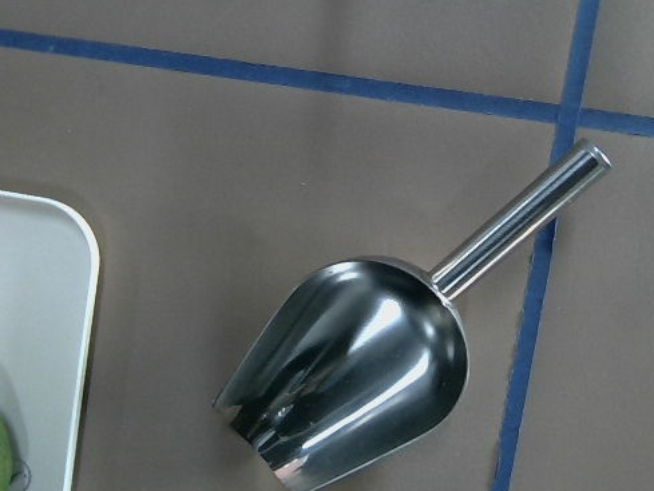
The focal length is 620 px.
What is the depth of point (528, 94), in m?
0.326
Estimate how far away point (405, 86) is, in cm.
33.2
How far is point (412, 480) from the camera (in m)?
0.350
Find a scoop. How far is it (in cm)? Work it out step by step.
Pixel: (357, 367)
Endpoints: (264, 459), (583, 140)
Size in pixels = sqrt((583 - 264)^2 + (459 - 140)^2) = 451 px
True size ≈ 23.6 cm
Depth = focal length * true size / size in pixels = 620 * 23.6 / 451 = 32.4 cm
